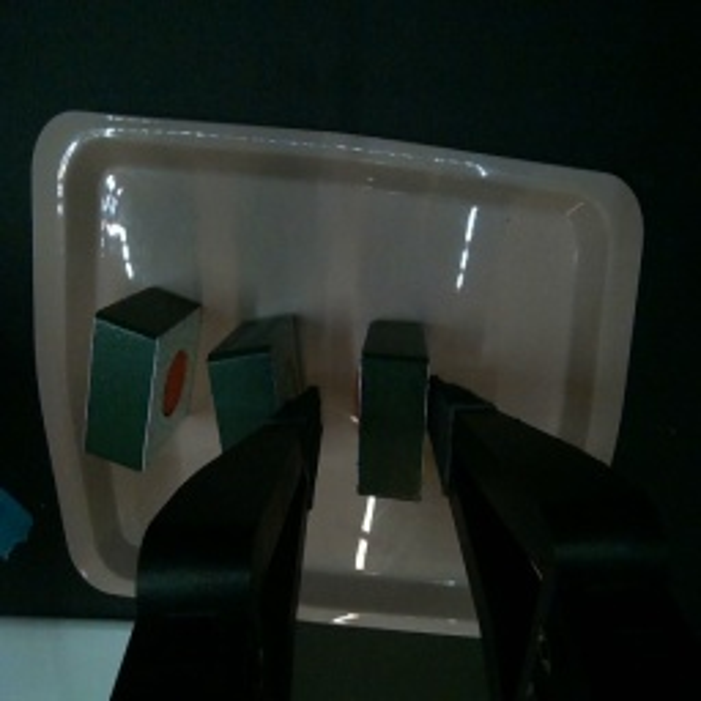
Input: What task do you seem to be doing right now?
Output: I seem to be picking up or placing a block in a tray with my gripper.
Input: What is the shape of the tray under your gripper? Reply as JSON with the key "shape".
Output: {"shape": "rounded rectangle"}
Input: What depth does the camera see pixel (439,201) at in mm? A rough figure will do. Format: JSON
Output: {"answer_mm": 157}
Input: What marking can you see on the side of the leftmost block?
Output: An orange-red oval on a pale face
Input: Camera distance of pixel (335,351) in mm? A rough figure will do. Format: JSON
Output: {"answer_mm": 172}
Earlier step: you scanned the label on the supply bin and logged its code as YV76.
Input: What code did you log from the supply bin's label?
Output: YV76
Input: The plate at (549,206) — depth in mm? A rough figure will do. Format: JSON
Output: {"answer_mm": 155}
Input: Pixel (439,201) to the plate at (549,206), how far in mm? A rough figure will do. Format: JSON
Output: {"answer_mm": 40}
